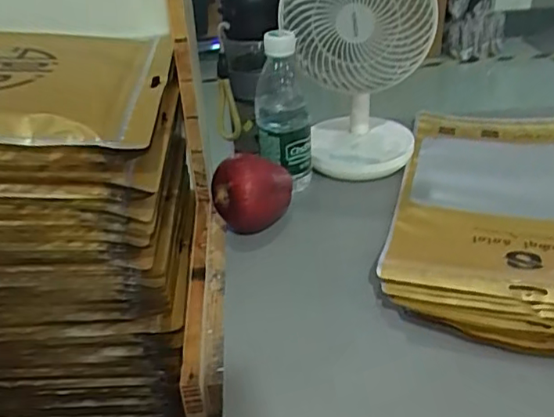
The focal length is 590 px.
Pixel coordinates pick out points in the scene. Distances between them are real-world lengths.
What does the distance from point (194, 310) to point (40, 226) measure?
150 millimetres

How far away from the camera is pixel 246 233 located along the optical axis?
2.006 feet

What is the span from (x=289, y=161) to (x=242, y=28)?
0.561ft

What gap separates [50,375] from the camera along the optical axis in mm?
530

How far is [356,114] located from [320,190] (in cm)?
12.1

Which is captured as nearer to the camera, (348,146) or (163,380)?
(163,380)

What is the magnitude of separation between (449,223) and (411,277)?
5.07 inches

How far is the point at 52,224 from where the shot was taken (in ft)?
1.469

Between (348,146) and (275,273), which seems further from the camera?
(348,146)

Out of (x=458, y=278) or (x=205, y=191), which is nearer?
(x=458, y=278)

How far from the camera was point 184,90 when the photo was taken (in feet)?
1.999

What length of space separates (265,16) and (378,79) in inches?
5.94

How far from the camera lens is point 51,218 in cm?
44.5

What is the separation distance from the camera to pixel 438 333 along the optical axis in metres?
0.472

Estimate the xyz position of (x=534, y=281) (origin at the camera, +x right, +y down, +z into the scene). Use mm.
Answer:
(215, 60, 492)

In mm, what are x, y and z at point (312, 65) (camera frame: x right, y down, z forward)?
(40, -162, 667)

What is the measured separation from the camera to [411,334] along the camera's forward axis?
1.570ft

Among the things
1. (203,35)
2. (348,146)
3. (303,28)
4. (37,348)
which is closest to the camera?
(37,348)

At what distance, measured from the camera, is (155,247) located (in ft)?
1.565

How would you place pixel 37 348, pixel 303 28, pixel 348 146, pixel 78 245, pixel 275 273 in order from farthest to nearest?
pixel 348 146 > pixel 303 28 > pixel 275 273 > pixel 37 348 > pixel 78 245

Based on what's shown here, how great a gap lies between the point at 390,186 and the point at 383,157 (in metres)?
0.035

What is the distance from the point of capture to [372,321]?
50.3cm

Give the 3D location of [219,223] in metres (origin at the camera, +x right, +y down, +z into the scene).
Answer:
(-0.066, 0.017, 0.675)
